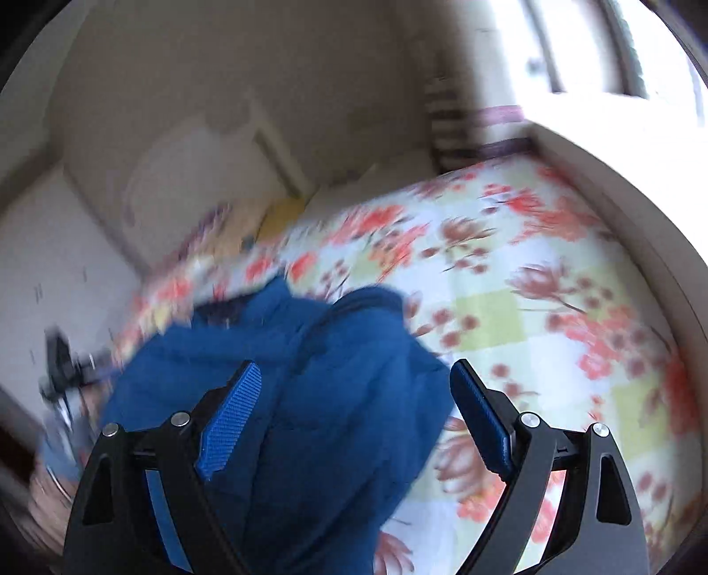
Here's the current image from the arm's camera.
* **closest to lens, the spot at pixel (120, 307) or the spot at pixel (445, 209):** spot at pixel (445, 209)
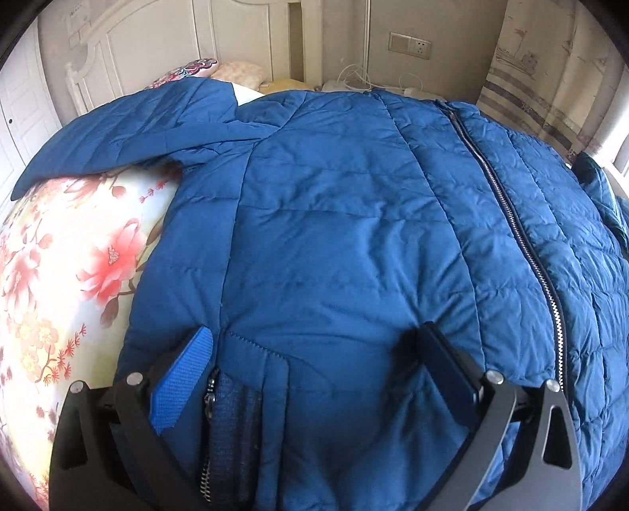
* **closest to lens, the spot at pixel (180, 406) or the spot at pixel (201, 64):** spot at pixel (180, 406)
